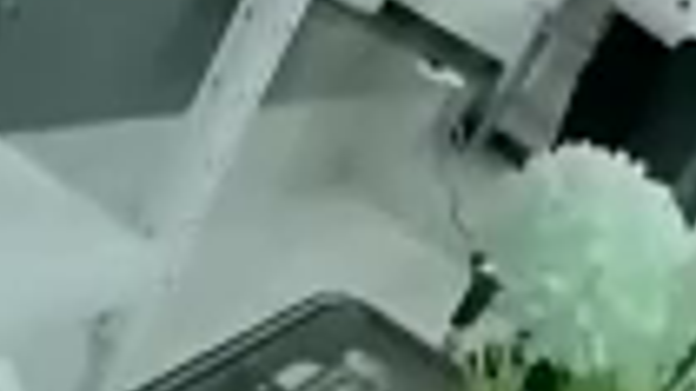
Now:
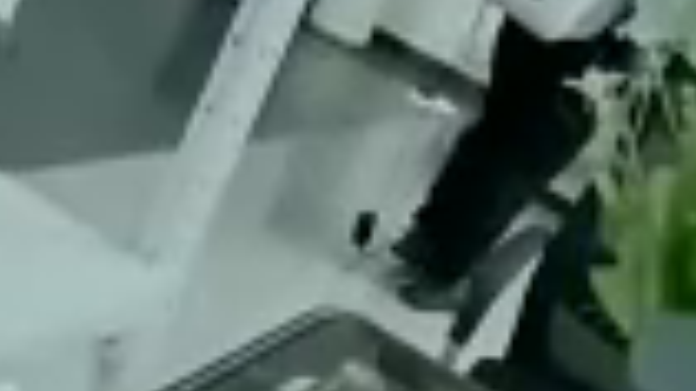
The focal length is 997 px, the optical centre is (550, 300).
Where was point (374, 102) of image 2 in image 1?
[380, 73]
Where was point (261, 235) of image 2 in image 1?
[266, 214]
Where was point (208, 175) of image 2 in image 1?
[213, 151]
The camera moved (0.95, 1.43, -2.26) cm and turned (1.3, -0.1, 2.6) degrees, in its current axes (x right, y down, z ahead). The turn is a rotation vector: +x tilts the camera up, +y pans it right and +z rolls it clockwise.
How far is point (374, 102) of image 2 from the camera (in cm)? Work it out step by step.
Same point in image 1: (380, 73)
Lens distortion: small
With the camera's turn undone = (380, 73) rotated by (-1.3, 0.1, -2.6) degrees = (373, 105)
Parallax in y = 105 - 102 = 3 px, too small to triangulate
Estimated depth ≈ 350.9 cm
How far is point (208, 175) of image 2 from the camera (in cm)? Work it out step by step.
Same point in image 1: (213, 151)
Lens distortion: too large to triangulate
Estimated depth ≈ 78.8 cm
